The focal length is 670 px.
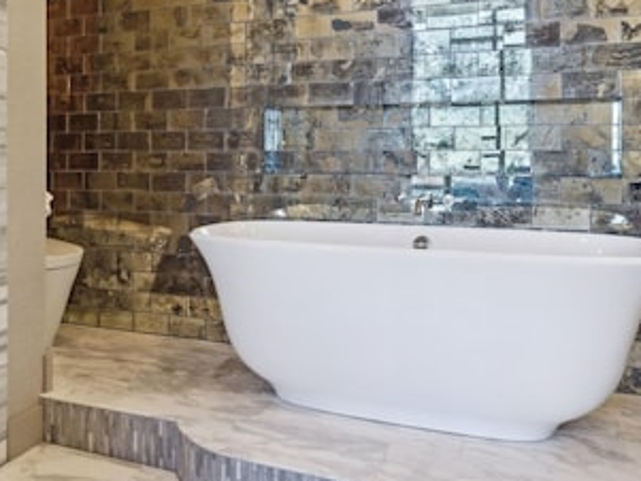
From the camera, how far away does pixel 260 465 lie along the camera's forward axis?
209 cm

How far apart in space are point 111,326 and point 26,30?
182 cm

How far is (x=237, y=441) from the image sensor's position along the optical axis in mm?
2209

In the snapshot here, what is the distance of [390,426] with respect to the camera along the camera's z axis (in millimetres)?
2440

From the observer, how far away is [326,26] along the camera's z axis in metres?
3.12

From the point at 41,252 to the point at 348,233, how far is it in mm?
1276

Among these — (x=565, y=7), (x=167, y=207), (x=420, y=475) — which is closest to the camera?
(x=420, y=475)

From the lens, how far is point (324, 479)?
203cm

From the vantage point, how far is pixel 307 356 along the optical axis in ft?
7.88

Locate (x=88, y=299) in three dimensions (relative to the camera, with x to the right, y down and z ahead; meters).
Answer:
(-1.28, 0.32, 3.58)

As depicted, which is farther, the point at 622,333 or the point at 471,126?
the point at 471,126

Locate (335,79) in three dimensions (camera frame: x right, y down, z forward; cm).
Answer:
(6, -76, 314)

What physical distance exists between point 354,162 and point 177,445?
1515 mm

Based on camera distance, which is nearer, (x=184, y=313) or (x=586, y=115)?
(x=586, y=115)

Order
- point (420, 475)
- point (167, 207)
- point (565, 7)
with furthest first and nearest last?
point (167, 207), point (565, 7), point (420, 475)

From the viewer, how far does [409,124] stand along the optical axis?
3.09 m

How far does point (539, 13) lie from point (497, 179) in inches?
28.2

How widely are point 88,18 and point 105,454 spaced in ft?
7.47

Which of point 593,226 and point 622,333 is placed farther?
point 593,226

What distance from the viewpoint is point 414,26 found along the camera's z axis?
3.02 meters

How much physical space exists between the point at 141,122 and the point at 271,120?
0.72 meters

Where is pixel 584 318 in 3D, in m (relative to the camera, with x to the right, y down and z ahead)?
(0.76, 0.21, 2.15)

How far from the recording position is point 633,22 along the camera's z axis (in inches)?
111
